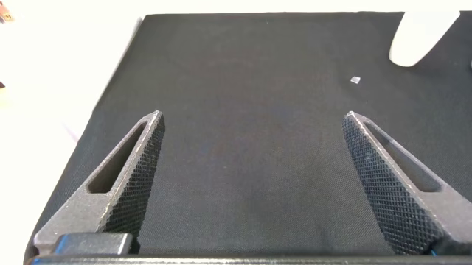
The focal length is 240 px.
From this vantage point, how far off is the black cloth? roughly 36 cm
